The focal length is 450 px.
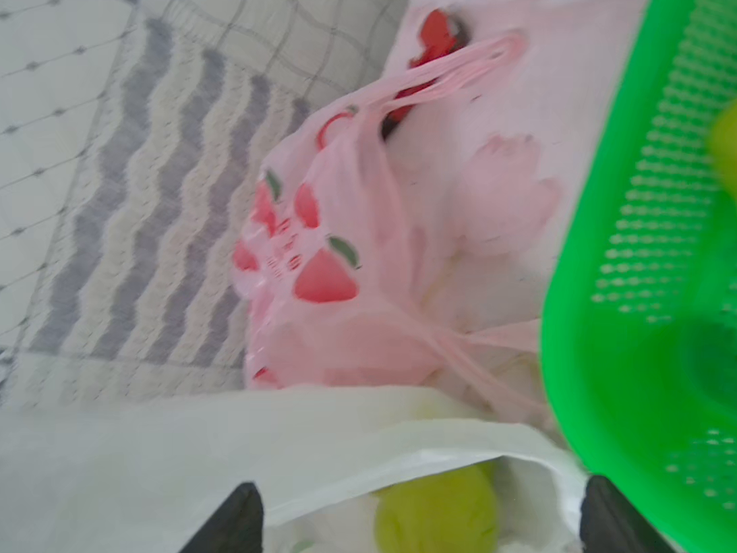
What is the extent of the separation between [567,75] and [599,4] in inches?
2.18

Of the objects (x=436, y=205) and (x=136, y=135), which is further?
(x=136, y=135)

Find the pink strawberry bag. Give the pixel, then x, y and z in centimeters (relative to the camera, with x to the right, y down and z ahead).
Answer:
(328, 243), at (-3.0, -2.6, 36.6)

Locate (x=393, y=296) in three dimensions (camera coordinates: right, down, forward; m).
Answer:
(0.021, 0.013, 0.350)

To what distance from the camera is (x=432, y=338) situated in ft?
1.08

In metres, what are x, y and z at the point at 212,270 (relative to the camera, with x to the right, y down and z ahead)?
(-0.191, -0.009, 0.592)

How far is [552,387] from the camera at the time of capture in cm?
21.3

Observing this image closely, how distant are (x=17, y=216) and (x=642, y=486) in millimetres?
554

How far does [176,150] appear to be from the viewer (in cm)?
52.0

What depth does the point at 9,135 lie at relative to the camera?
448 mm

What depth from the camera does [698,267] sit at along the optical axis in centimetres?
24.4

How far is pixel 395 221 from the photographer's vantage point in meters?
0.39

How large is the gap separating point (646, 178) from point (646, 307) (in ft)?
0.22

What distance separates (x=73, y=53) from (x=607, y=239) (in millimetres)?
492

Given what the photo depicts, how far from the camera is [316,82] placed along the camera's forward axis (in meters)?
0.57

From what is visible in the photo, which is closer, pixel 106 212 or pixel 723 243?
pixel 723 243

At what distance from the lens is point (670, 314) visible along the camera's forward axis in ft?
0.81

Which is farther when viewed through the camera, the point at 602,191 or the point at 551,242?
the point at 551,242

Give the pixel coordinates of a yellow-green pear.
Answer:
[436,530]
